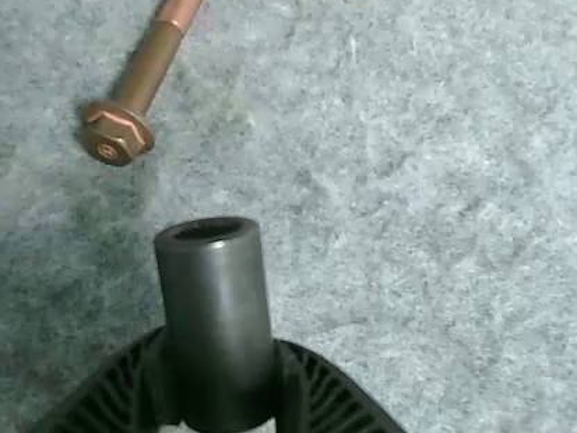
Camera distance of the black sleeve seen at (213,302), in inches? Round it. 4 in.
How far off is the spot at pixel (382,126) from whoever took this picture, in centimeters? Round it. 20 cm.
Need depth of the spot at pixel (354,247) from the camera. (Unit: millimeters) 183 mm.
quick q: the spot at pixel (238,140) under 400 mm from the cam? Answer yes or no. Yes.
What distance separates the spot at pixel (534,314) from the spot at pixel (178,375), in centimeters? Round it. 12 cm.
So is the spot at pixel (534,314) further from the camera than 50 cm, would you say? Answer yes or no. No.
